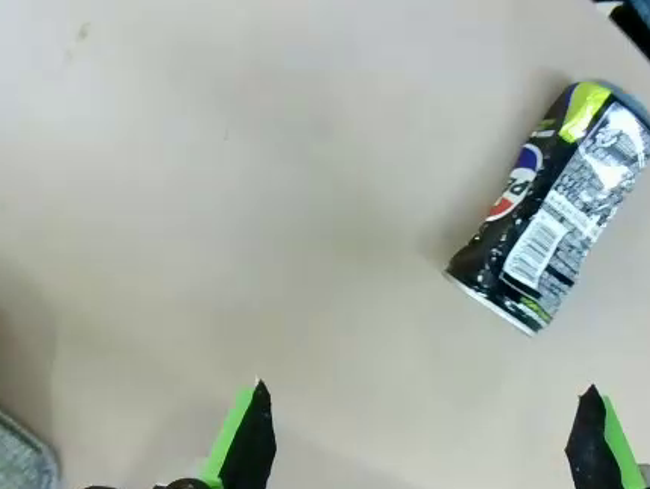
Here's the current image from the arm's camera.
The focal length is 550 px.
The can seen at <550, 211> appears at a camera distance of 8.4 inches.
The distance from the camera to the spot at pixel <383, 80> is 9.5 inches.
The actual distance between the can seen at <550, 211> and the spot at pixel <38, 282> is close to 9.3 inches.
